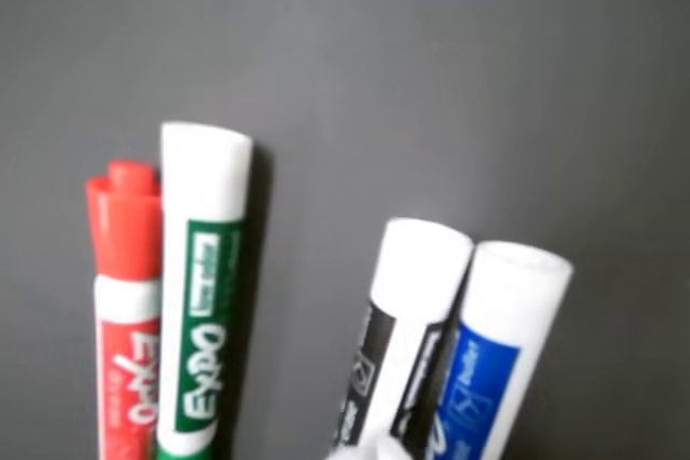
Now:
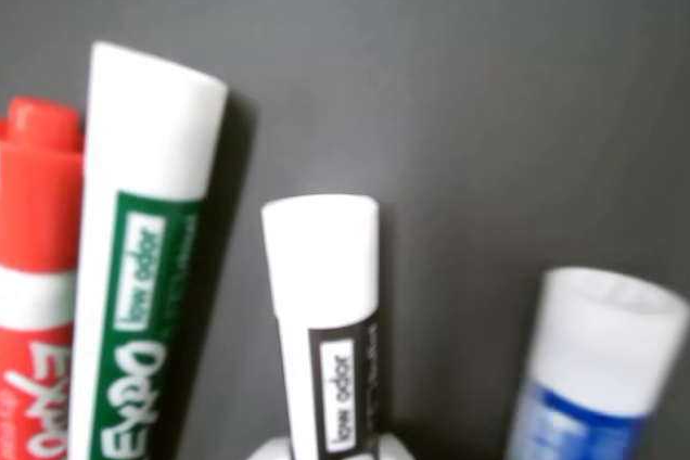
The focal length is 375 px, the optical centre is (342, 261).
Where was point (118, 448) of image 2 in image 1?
[196, 409]
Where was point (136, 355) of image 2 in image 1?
[205, 334]
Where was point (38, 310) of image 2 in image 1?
[136, 308]
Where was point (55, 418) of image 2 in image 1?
[149, 391]
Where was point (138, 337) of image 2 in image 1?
[206, 321]
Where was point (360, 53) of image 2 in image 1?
[342, 105]
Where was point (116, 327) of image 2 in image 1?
[191, 313]
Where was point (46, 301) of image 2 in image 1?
[141, 301]
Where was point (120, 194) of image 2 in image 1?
[189, 221]
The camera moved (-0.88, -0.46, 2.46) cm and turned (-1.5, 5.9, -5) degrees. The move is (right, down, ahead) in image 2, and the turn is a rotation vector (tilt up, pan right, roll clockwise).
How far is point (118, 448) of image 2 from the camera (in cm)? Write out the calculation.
In image 1: (196, 409)
Lens distortion: small
With the camera's turn undone = (196, 409) rotated by (1.5, -5.9, 5) degrees = (139, 389)
Shift in y = 389 - 448 = -59 px
Pixels from centre = 389 - 261 = 128 px
Depth = (focal length * move down - pixels from centre * move ahead) / shift = (375 * (-0.46) - 128 * 2.46) / (-59) = (-172.5 - 314.88) / (-59) = -487.38 / (-59) = 8.3 cm
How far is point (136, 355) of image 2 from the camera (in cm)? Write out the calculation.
In image 1: (205, 334)
Lens distortion: small
With the camera's turn undone = (205, 334) rotated by (1.5, -5.9, 5) degrees = (154, 313)
Shift in y = 313 - 355 = -42 px
Pixels from centre = 313 - 261 = 52 px
Depth = (focal length * move down - pixels from centre * move ahead) / shift = (375 * (-0.46) - 52 * 2.46) / (-42) = (-172.5 - 127.92) / (-42) = -300.42 / (-42) = 7.2 cm
